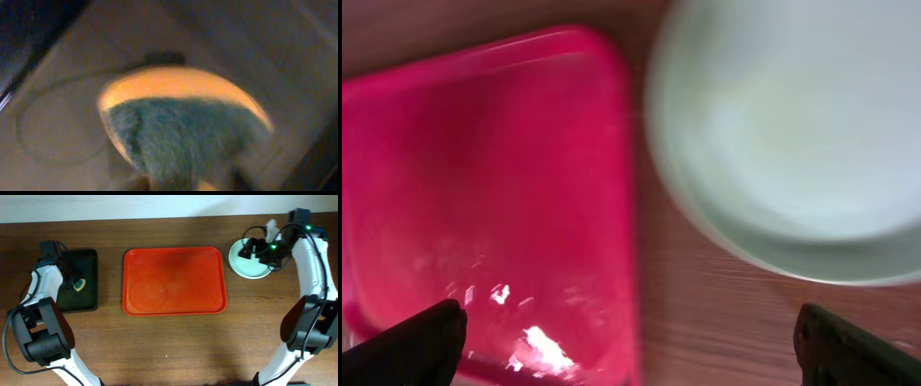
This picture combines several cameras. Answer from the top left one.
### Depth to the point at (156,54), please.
I'd estimate 132 millimeters.

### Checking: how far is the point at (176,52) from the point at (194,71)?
Roughly 14 millimeters in a straight line.

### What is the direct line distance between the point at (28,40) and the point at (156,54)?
Straight line: 61 millimeters.

